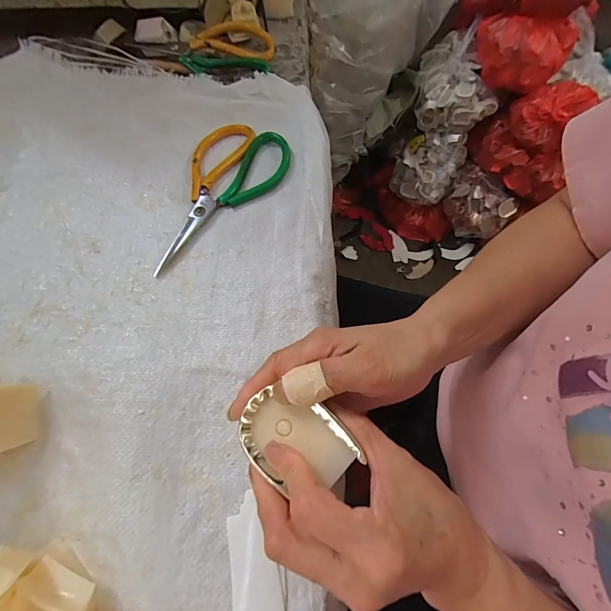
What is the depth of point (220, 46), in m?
0.429
